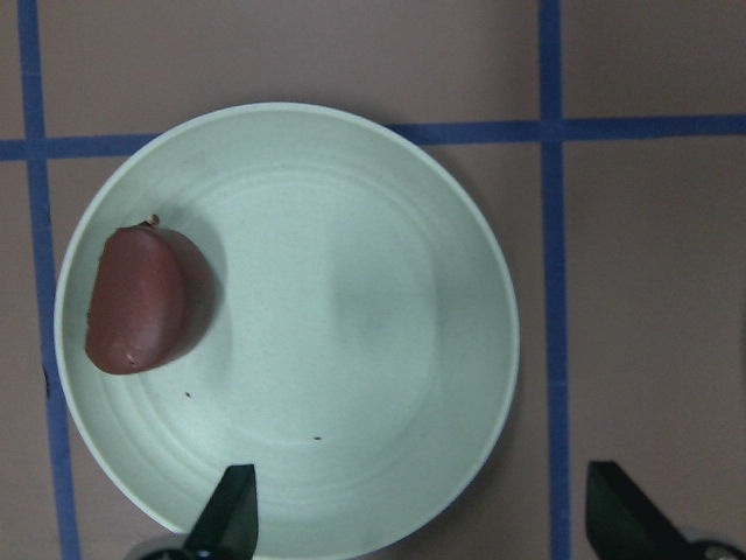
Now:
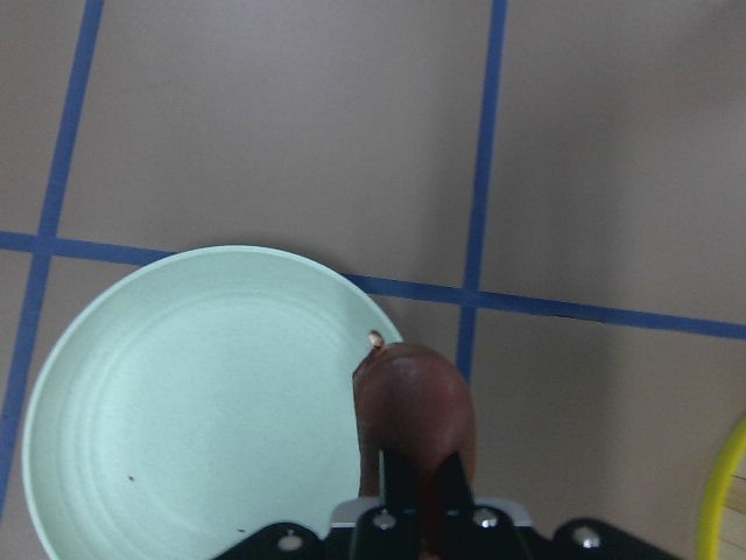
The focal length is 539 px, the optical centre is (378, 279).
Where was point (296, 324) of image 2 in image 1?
[337, 197]
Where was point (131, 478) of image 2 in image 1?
[187, 395]
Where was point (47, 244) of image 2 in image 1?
[38, 147]
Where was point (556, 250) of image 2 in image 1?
[668, 43]
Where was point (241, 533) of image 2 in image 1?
[318, 441]
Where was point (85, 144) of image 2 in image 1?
[49, 17]
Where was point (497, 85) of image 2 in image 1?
out of view
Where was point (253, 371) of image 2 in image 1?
[296, 260]
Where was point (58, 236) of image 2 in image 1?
[48, 135]
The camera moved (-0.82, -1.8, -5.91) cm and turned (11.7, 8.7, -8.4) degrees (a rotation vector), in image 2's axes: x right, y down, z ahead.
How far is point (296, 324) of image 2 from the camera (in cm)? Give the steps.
Same point in image 1: (337, 197)
Lens distortion: small
Without the rotation = (337, 197) rotated by (-11.7, -8.7, 8.4) degrees = (259, 296)
Parallax in x = 259 - 296 = -37 px
Pixels from centre = 259 - 378 = -119 px
Depth = (focal length * move right - pixels from centre * move ahead) / parallax = (539 * (-0.82) - (-119) * (-5.91)) / (-37) = (-441.98 - 703.29) / (-37) = -1145.27 / (-37) = 31.0 cm
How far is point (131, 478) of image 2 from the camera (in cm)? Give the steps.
Same point in image 1: (187, 395)
Lens distortion: small
Without the rotation = (187, 395) rotated by (-11.7, -8.7, 8.4) degrees = (46, 490)
Parallax in x = 46 - 131 = -85 px
Pixels from centre = 46 - 378 = -332 px
Depth = (focal length * move right - pixels from centre * move ahead) / parallax = (539 * (-0.82) - (-332) * (-5.91)) / (-85) = (-441.98 - 1962.12) / (-85) = -2404.1 / (-85) = 28.3 cm
